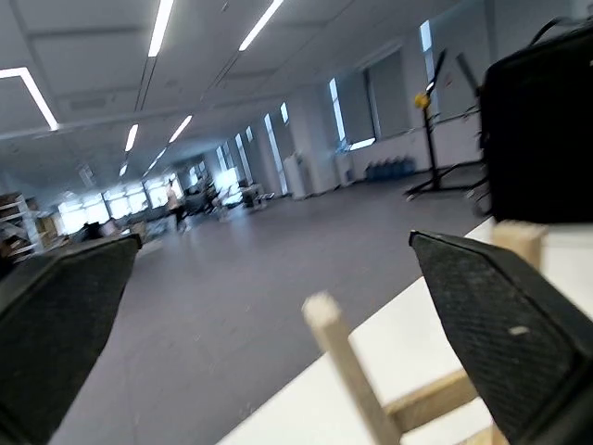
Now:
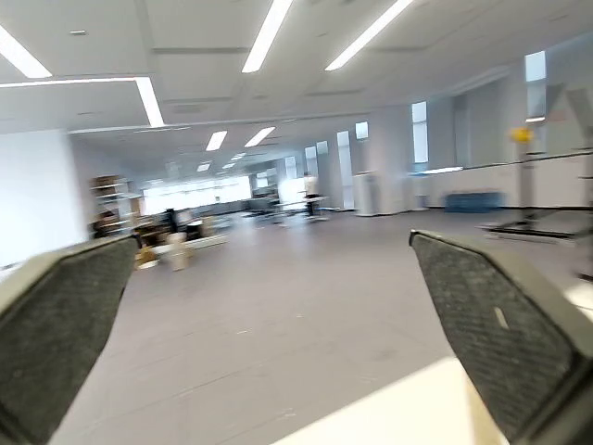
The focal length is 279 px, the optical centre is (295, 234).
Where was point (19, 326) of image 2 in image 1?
on the gripper
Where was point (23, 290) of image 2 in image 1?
on the gripper
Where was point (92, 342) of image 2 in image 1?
on the gripper
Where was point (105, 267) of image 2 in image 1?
on the gripper
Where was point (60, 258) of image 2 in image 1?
on the gripper
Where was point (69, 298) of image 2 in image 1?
on the gripper
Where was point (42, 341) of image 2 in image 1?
on the gripper
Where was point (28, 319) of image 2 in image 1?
on the gripper
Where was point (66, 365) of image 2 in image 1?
on the gripper
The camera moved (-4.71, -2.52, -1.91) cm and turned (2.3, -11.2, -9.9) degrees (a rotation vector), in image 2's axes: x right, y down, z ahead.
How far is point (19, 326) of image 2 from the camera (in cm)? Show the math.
In image 1: it moves with the camera, so can't triangulate
Estimated depth ≈ 5.2 cm
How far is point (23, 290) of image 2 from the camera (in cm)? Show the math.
In image 1: it moves with the camera, so can't triangulate
Estimated depth ≈ 5.4 cm
